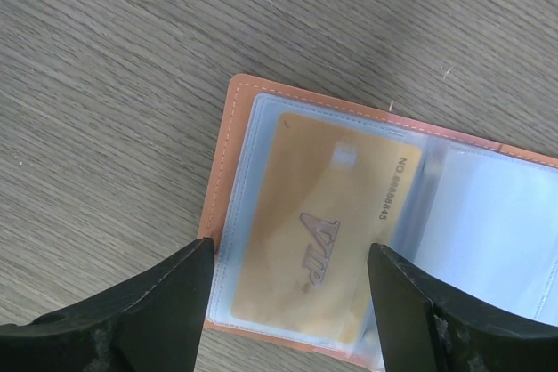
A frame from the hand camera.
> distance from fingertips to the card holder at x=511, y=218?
around 0.085 m
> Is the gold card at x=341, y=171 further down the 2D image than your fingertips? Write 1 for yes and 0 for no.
0
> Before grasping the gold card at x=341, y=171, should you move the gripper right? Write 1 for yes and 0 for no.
1
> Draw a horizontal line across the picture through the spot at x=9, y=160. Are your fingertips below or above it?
below
